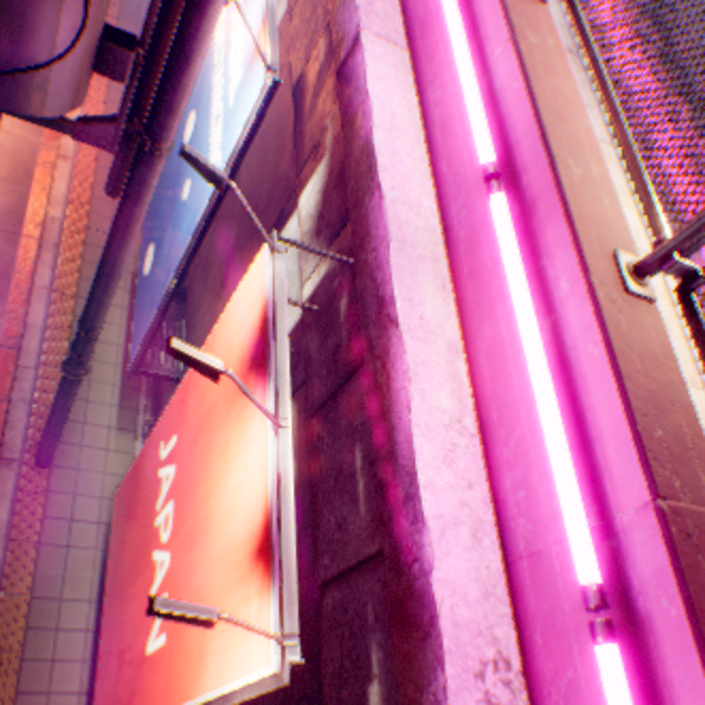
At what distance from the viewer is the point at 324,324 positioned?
491cm

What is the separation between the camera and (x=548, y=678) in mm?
2857

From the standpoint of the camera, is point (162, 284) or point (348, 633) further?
point (162, 284)

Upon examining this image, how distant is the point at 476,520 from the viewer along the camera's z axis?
3166mm

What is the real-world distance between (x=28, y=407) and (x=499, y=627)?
7.71m

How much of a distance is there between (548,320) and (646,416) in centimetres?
72

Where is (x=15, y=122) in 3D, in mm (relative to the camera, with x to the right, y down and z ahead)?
(-5480, -3680, 11334)

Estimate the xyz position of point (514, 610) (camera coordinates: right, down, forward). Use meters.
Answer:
(0.76, 1.22, 3.13)

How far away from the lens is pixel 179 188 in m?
7.64

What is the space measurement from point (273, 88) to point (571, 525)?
4.06 m

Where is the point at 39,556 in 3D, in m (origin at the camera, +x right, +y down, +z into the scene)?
(-3.77, 2.48, 7.88)

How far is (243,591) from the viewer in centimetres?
349

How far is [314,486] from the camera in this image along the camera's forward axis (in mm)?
4499

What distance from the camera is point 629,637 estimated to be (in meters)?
2.58

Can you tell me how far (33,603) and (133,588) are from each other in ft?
8.86

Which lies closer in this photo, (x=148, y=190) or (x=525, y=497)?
(x=525, y=497)

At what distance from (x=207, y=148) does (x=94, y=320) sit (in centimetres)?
200

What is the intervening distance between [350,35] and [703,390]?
13.1 feet

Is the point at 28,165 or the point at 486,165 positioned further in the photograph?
the point at 28,165

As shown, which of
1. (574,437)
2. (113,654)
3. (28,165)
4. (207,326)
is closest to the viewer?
(574,437)

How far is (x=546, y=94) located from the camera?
162 inches

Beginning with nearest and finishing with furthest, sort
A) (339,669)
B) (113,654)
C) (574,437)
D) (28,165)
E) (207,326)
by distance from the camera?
1. (574,437)
2. (339,669)
3. (113,654)
4. (207,326)
5. (28,165)

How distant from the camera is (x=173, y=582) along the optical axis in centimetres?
468
